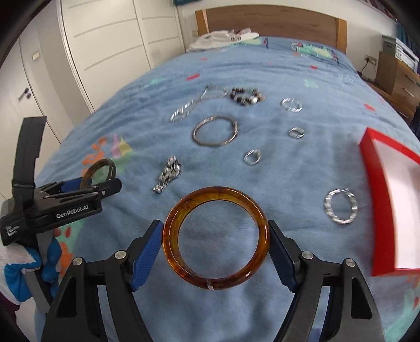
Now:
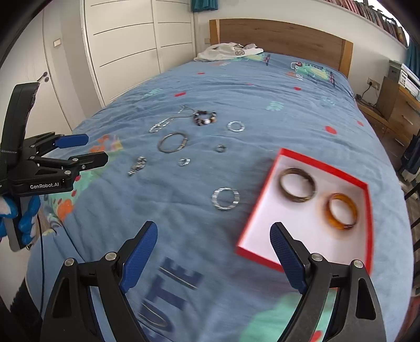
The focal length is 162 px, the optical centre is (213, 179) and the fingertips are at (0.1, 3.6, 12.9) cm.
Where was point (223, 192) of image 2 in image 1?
[336, 198]
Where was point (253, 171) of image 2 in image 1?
[350, 161]
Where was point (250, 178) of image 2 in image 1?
[353, 171]
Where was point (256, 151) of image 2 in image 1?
[336, 134]
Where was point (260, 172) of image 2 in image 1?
[357, 161]
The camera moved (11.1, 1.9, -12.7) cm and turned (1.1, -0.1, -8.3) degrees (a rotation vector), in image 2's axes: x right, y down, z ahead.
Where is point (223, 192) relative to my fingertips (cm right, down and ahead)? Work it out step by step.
Match in image 1: (336, 198)
Lens distortion: too large to triangulate
Estimated depth ≈ 26.2 cm
Right of the camera = (x − centre x) × depth / focal length = (223 − 213) × 26.2 / 162 = 1.6 cm
Down from the camera = (y − centre y) × depth / focal length = (192 − 179) × 26.2 / 162 = 2.1 cm
Offset = (right, down, depth) − fingertips = (1.6, 2.1, 26.2) − (0.1, 3.6, 12.9) = (1.5, -1.5, 13.3) cm
Between the fingers? no
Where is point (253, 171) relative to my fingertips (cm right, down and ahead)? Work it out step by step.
Match in image 1: (350, 161)
Lens distortion: too large to triangulate
Estimated depth ≈ 28.5 cm
Right of the camera = (x − centre x) × depth / focal length = (253 − 213) × 28.5 / 162 = 7.0 cm
Down from the camera = (y − centre y) × depth / focal length = (171 − 179) × 28.5 / 162 = -1.4 cm
Offset = (right, down, depth) − fingertips = (7.0, -1.4, 28.5) − (0.1, 3.6, 12.9) = (6.9, -5.0, 15.6) cm
Between the fingers? no
